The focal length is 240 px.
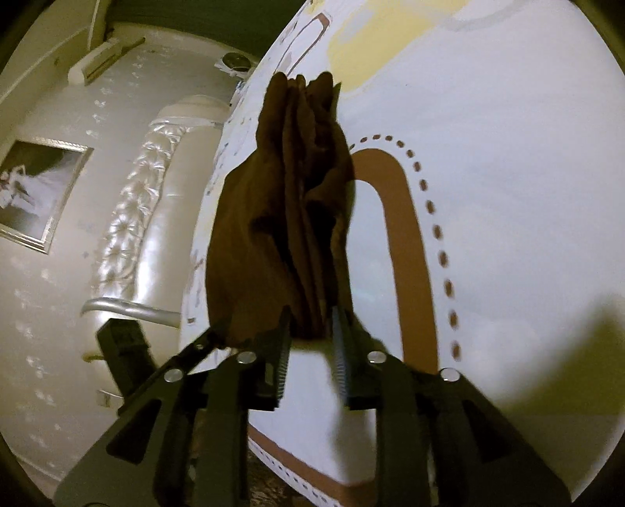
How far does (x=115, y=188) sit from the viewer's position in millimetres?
1169

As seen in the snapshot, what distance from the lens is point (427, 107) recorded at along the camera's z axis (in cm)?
10.1

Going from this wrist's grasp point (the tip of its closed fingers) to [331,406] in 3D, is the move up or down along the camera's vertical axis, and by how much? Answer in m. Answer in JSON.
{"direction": "down", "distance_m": 0.051}

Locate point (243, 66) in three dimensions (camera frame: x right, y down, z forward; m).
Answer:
(-0.715, -1.939, 1.874)

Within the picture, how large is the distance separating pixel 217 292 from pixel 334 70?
0.877 ft

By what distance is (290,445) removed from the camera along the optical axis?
0.13 m

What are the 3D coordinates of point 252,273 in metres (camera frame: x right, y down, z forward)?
(-0.044, 0.016, 0.173)

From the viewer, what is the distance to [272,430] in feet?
0.52

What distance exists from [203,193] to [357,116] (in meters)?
1.23

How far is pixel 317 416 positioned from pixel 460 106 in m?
0.19

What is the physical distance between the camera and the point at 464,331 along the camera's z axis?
0.231 ft

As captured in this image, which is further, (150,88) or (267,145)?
(150,88)

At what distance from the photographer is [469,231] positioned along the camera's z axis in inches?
3.04

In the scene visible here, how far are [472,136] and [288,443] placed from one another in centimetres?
21.9

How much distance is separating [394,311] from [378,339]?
0.01 meters

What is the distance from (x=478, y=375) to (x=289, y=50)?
0.71 metres

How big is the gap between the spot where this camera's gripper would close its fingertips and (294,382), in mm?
60

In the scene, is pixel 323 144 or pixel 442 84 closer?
pixel 442 84

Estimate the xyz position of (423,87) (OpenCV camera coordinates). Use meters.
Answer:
(0.065, -0.095, 0.104)

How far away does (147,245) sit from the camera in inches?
38.58

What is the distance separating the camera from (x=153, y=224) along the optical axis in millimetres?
1031

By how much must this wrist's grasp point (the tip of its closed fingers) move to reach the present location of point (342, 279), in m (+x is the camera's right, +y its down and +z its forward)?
(0.016, -0.021, 0.004)

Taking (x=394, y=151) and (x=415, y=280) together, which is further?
(x=394, y=151)

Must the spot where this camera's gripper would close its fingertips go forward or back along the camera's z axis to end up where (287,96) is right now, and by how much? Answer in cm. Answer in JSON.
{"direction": "forward", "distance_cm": 4.9}

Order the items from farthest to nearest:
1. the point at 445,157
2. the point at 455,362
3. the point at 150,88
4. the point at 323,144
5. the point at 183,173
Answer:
the point at 150,88 → the point at 183,173 → the point at 323,144 → the point at 445,157 → the point at 455,362

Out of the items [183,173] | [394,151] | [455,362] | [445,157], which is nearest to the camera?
[455,362]

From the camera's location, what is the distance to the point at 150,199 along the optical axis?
3.521ft
